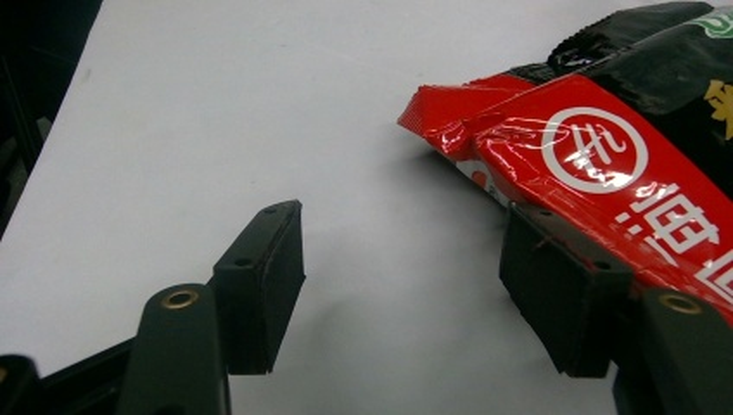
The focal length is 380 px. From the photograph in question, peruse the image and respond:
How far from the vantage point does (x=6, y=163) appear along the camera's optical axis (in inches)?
39.57

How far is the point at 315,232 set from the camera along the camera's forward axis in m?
0.135

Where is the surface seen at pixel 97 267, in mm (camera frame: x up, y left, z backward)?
(-21, 97, -134)

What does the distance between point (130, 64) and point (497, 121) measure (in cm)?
20.9

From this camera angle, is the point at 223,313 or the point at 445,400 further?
the point at 445,400

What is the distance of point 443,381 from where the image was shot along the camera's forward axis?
0.339 feet

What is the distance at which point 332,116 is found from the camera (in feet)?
0.560

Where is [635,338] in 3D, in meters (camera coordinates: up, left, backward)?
(-0.021, -0.043, -0.060)

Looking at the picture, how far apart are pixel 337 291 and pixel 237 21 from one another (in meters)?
0.194

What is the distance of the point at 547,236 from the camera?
0.245 feet

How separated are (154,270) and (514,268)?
0.386ft

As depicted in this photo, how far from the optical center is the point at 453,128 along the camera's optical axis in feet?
0.382

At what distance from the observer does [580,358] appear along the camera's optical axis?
0.067m

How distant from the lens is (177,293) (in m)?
0.067

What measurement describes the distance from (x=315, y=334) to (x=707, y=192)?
0.113 metres

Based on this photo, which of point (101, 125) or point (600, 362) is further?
point (101, 125)
